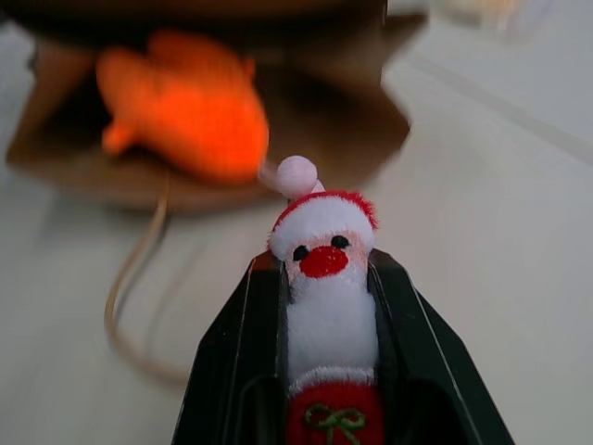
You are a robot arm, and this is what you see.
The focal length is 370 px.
### Does the orange toy near (x=183, y=101) have a width below 14 cm?
Options: No | Yes
Yes

### Which direction, right or left, would a robot push the Santa toy near (x=321, y=238) to get it to the orange toy near (x=183, y=101)?
Options: right | left
left

### vertically in the picture, does the Santa toy near (x=321, y=238) go down or up to reach the orange toy near (x=183, y=101)?
Options: down | up
up

### Is the Santa toy near (x=321, y=238) closer to the camera than the orange toy near (x=183, y=101)? Answer closer if so, farther if not.
Options: farther | closer
closer

